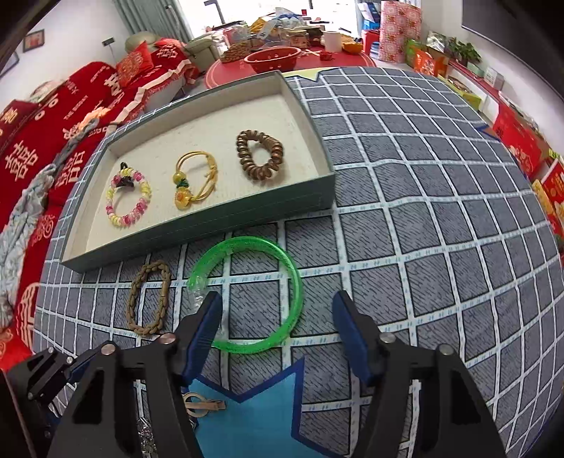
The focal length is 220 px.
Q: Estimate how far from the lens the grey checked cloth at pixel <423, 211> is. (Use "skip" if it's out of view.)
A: 14.0cm
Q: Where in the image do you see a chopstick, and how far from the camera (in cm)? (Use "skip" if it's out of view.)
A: skip
